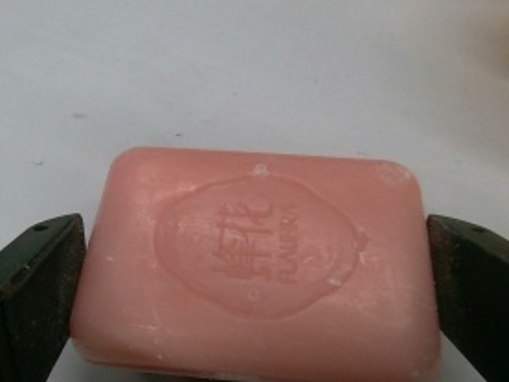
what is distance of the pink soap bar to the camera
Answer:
8.4 cm
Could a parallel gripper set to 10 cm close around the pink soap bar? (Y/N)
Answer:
Y
